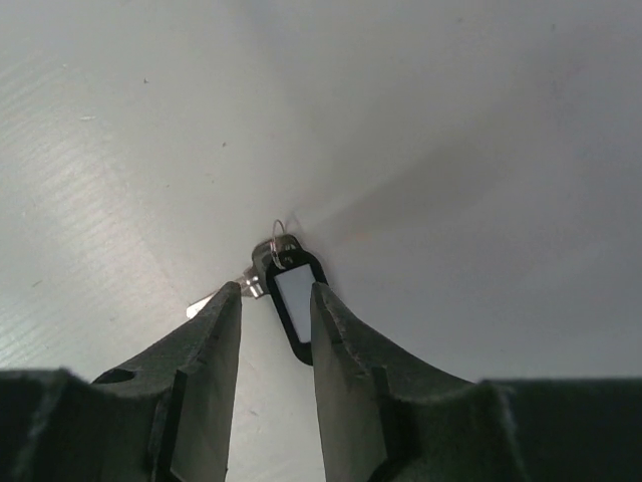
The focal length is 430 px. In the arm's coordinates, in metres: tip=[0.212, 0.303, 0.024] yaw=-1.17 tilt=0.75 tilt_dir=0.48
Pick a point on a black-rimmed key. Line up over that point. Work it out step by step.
Black-rimmed key: pixel (295, 298)
Going straight down, the gripper lands at: (277, 279)
Offset right in the picture ~ 0.006 m
Offset up in the picture ~ -0.008 m
Picture right, in the arm's axes = (cos(yaw), sin(yaw)) = (cos(-1.17), sin(-1.17)) = (0.390, -0.921)
Picture up, in the arm's axes = (-sin(yaw), cos(yaw)) = (0.921, 0.390)
Move = offset right * picture right + offset up * picture up = 0.006 * (0.390, -0.921) + (-0.008) * (0.921, 0.390) = (-0.005, -0.009) m
Goal = tip + move = (0.212, 0.303) + (-0.005, -0.009) = (0.207, 0.294) m
Distance to move = sqrt((-0.005)**2 + (-0.009)**2) = 0.010 m
Lined up already (within 0.02 m)? 0.010 < 0.02, so yes
